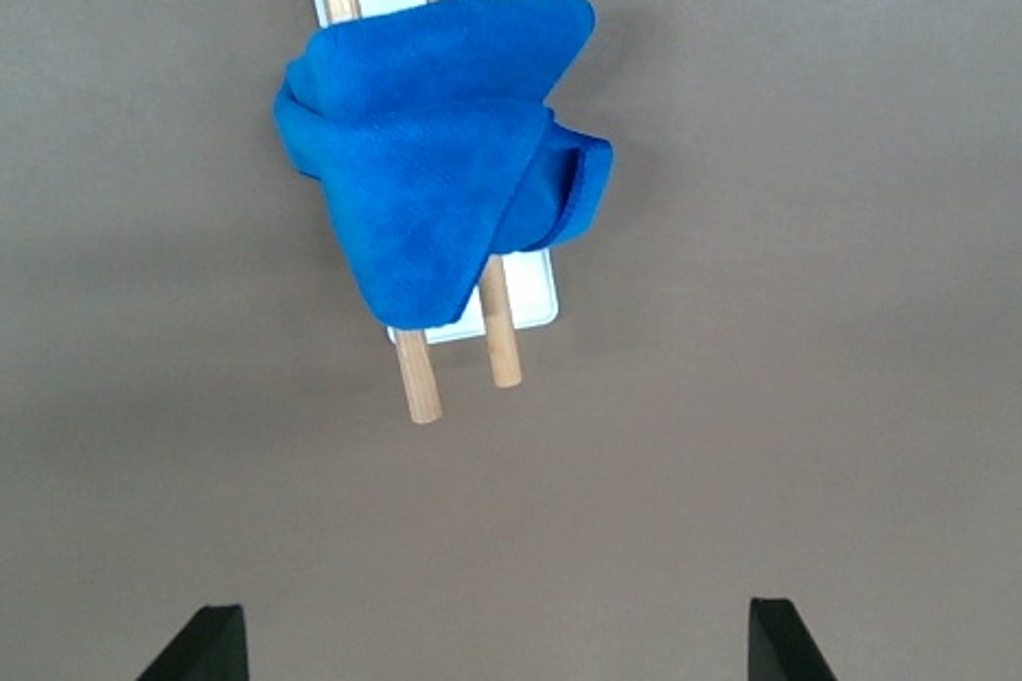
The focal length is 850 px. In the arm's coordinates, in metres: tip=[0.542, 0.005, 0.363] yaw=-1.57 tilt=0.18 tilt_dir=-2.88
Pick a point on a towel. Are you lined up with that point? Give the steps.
Towel: at (410, 110)
Going straight down, the gripper lands at: (508, 281)
Error right in the image: about -0.040 m
Error up in the image: about 0.087 m
Image right, in the arm's axes = (cos(yaw), sin(yaw)) = (cos(-1.57), sin(-1.57)) = (0.001, -1.000)
Image up, in the arm's axes = (-sin(yaw), cos(yaw)) = (1.000, 0.001)
Move = error right * image right + error up * image up = -0.040 * (0.001, -1.000) + 0.087 * (1.000, 0.001) = (0.087, 0.040) m
New position = tip + move = (0.542, 0.005) + (0.087, 0.040) = (0.629, 0.045) m
Length of the move = sqrt(0.087^2 + 0.040^2) = 0.096 m
Lined up (within 0.02 m)? 0.096 >= 0.02, so no
